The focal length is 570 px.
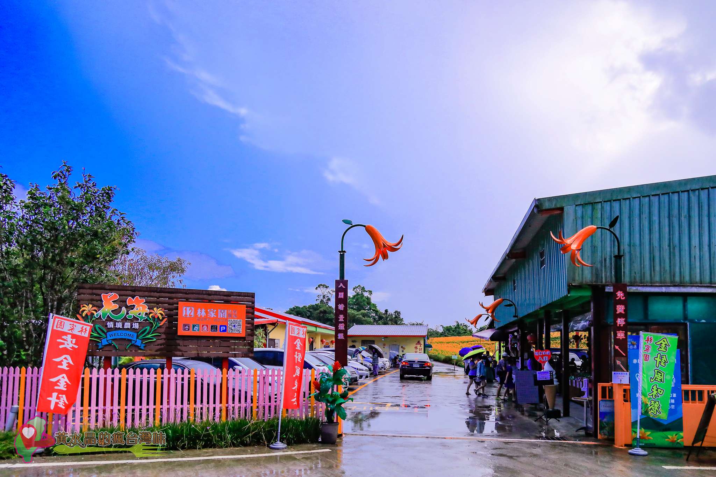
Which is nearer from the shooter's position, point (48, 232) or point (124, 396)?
point (124, 396)

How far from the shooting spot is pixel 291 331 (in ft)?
33.6

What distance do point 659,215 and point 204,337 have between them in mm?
10307

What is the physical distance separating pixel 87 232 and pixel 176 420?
4.67 meters

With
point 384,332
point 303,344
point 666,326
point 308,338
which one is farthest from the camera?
point 384,332

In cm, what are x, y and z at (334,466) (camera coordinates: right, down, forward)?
(-35, 335, 841)

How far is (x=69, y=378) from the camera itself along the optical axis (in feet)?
29.5

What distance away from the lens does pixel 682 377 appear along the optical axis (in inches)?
501

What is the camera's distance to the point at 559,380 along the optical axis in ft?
68.3

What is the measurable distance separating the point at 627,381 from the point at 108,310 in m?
9.98

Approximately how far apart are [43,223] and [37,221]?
19cm

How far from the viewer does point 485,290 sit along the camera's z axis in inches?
1299

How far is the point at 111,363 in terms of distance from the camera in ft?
42.2

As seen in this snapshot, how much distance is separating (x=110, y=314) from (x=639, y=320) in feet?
36.4

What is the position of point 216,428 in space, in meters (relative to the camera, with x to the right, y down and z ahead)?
(-2.36, 3.18, 9.57)

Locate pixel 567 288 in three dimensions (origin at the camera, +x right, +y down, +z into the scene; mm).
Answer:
(4654, 1120, 12742)

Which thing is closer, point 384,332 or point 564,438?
point 564,438

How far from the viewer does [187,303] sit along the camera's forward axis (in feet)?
37.7

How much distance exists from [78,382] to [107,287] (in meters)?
2.48

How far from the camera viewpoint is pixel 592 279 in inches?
495

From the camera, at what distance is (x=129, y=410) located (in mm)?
9797

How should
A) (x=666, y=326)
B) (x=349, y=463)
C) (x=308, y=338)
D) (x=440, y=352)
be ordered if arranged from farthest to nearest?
(x=440, y=352) → (x=308, y=338) → (x=666, y=326) → (x=349, y=463)

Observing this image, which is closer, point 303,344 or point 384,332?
point 303,344
